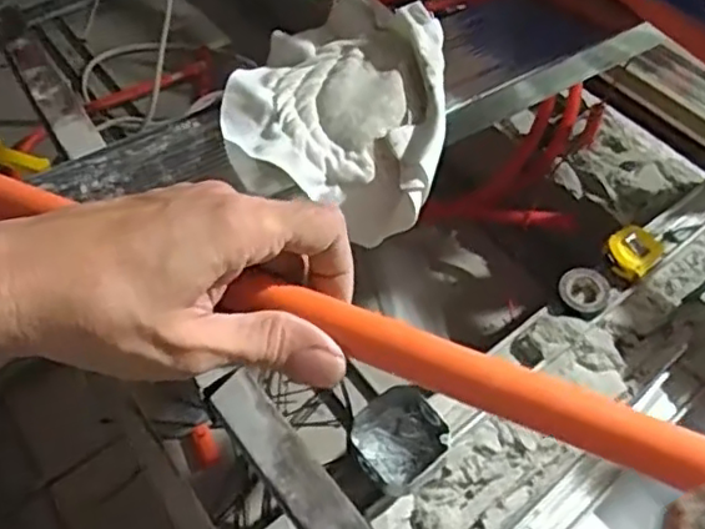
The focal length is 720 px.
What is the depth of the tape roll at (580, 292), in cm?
86.6
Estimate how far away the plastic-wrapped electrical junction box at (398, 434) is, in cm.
73.5
